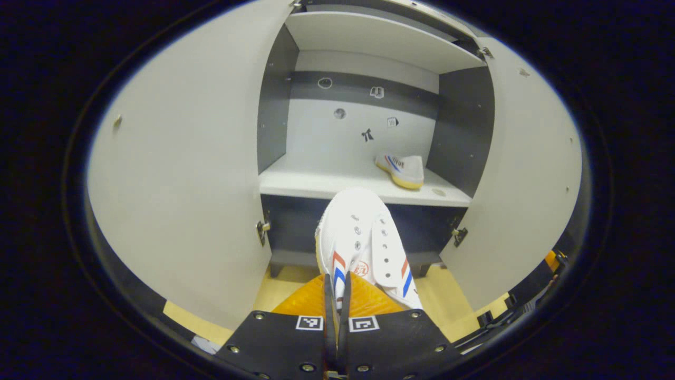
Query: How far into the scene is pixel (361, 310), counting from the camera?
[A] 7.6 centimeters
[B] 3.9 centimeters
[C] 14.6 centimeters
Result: A
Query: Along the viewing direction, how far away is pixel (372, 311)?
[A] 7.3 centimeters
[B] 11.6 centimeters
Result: A
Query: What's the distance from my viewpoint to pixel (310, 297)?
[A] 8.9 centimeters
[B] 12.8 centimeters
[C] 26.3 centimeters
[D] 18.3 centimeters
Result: A
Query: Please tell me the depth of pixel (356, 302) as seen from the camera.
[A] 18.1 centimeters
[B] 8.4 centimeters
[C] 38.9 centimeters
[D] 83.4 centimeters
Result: B
